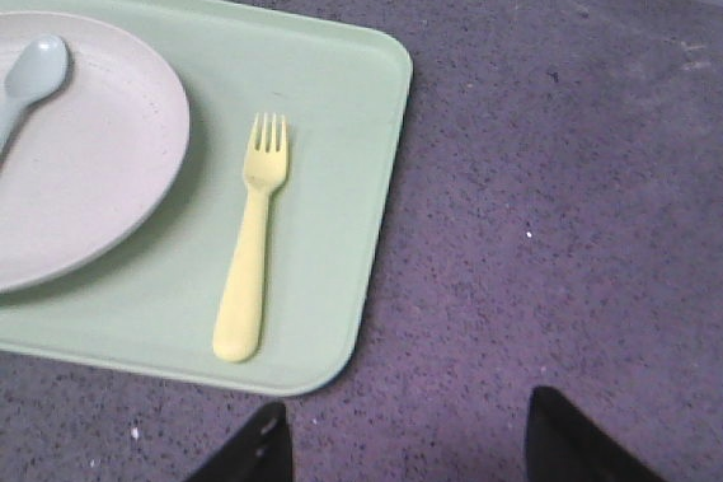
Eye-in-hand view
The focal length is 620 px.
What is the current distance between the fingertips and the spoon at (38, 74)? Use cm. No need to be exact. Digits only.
38
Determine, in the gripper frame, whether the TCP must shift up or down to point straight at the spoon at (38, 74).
up
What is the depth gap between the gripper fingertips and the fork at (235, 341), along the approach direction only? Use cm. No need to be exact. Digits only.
18
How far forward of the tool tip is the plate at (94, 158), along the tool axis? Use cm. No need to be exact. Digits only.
27
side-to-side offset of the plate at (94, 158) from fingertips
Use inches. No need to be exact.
7 left
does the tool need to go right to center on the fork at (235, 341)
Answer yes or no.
No.
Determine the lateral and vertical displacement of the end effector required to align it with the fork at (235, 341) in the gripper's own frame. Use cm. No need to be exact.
9 left, then 7 down
